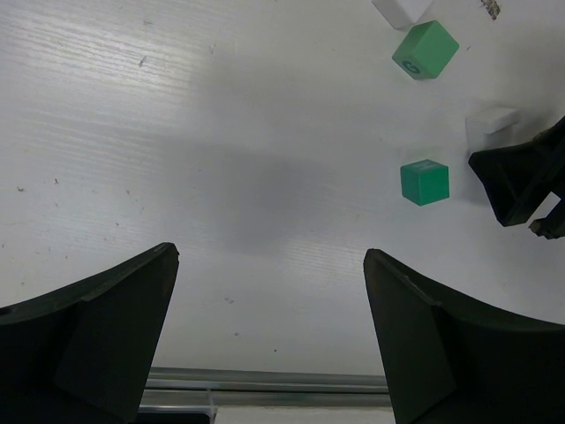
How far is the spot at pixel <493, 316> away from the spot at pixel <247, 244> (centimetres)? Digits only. 24.6
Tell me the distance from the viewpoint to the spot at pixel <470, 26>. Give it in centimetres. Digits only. 28.3
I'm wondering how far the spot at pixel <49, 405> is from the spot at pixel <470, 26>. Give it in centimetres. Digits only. 35.3
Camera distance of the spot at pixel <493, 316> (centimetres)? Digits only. 7.4
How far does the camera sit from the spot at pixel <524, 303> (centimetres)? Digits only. 40.9
